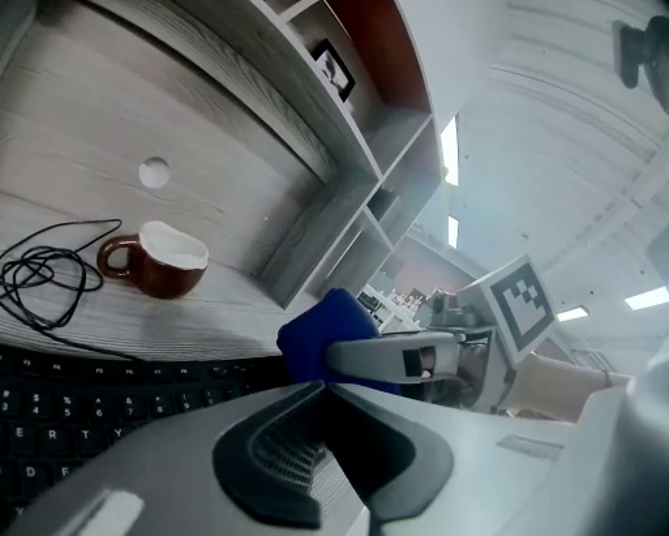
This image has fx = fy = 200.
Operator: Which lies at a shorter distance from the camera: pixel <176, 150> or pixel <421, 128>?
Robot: It's pixel <176, 150>.
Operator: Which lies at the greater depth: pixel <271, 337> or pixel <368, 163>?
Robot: My answer is pixel <368, 163>.
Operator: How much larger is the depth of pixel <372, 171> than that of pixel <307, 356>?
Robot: My estimate is 217 mm.
